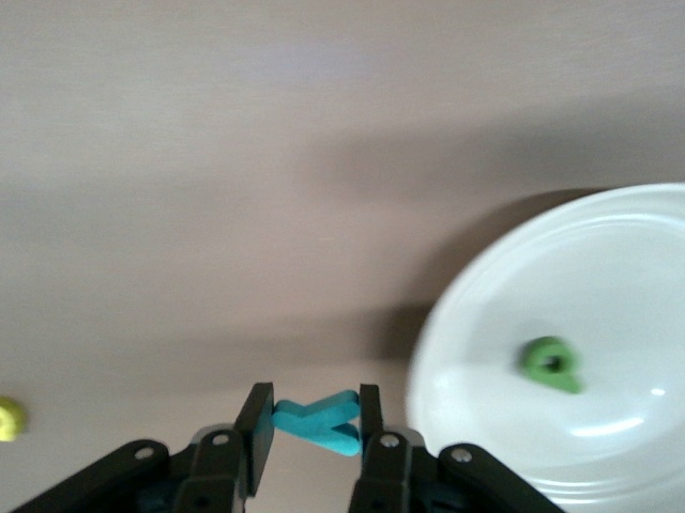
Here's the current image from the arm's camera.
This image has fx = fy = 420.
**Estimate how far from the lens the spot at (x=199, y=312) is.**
8.6 in

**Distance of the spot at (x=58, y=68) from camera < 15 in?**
Yes

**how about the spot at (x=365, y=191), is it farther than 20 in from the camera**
No

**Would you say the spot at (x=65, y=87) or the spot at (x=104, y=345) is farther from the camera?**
The spot at (x=104, y=345)

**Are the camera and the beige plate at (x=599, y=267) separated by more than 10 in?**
No

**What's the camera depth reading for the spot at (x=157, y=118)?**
7.4 in

